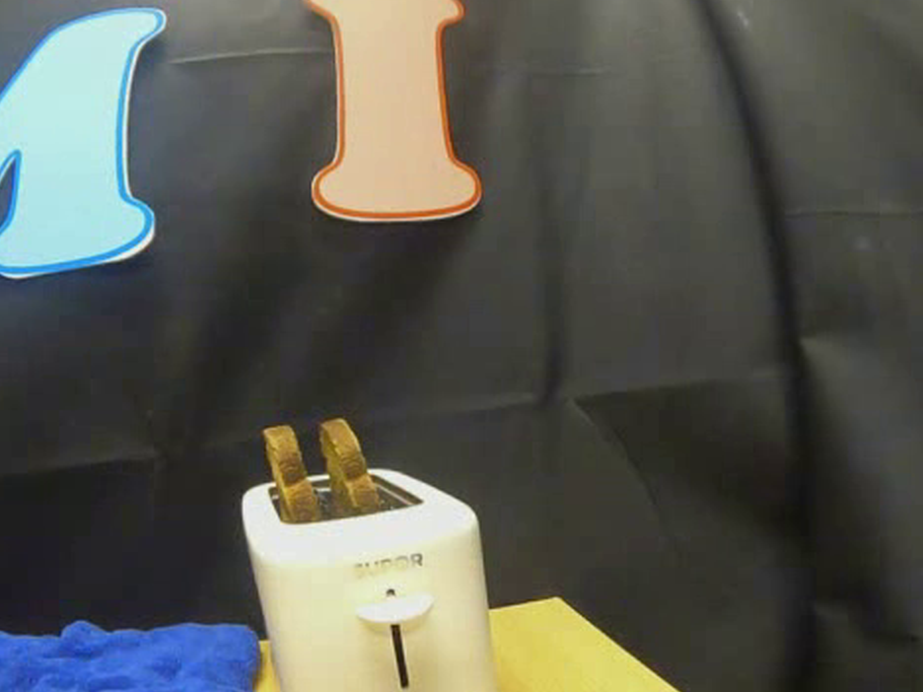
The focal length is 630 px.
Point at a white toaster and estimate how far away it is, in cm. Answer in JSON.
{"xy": [371, 586], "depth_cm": 30.0}
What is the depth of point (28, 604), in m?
0.454
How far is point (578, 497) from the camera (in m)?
0.581
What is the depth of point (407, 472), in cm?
55.0
